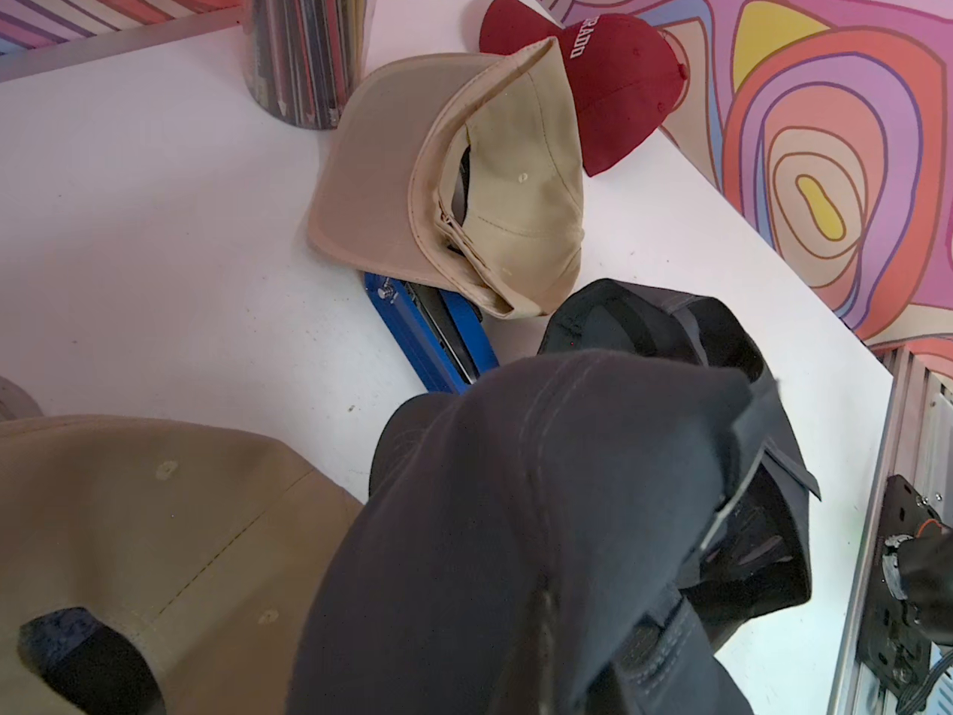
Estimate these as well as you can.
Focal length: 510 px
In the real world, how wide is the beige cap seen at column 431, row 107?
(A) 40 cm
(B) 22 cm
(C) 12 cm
(B) 22 cm
